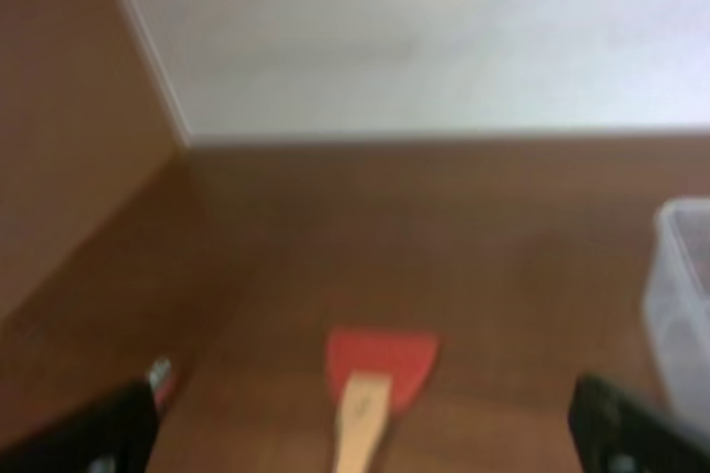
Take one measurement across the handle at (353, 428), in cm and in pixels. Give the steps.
Actual size ≈ 3.2 cm
Edge pixels: (337, 427), (382, 431)
Apparent size = sqrt((382 - 337)^2 + (431 - 427)^2) = 45 px
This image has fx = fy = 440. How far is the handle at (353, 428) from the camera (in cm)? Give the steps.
Distance = focal length * actual size / apparent size = 440 * 3.2 / 45 = 31.3 cm
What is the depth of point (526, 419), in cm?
31.5
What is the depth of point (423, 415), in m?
0.330
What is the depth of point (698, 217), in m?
0.311
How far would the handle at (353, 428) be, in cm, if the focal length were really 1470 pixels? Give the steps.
Distance = focal length * actual size / apparent size = 1470 * 3.2 / 45 = 104.5 cm
